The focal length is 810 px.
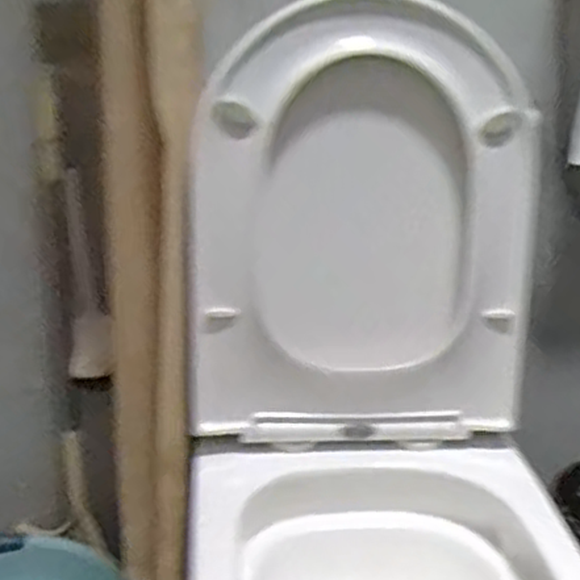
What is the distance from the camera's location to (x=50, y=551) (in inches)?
43.90

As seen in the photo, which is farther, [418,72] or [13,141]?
[13,141]

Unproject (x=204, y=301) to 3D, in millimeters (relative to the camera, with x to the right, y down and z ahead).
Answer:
(-86, 14, 830)

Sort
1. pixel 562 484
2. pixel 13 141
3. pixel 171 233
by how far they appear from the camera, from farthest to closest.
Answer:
1. pixel 13 141
2. pixel 562 484
3. pixel 171 233

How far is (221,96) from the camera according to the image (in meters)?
0.805

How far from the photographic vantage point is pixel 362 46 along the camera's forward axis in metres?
0.824

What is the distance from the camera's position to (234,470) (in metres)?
0.877

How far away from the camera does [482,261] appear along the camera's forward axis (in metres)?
0.851

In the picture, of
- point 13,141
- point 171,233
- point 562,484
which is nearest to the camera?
point 171,233

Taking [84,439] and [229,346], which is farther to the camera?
[84,439]

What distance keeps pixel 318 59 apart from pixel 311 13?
4.2cm

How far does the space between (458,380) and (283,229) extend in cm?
25.2

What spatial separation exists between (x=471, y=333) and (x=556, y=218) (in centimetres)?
21.7

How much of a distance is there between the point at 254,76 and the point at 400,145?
0.157 m

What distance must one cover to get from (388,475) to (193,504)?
0.216 metres

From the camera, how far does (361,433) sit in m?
0.884

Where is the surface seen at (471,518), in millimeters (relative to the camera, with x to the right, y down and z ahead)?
(195, 245, 839)

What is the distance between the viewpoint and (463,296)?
0.853 meters

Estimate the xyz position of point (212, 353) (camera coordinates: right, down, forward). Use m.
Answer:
(-0.080, 0.068, 0.850)

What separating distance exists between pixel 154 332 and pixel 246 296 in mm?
100

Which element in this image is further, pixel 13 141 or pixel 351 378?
pixel 13 141

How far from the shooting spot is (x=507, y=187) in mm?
844

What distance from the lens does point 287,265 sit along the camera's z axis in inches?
33.05
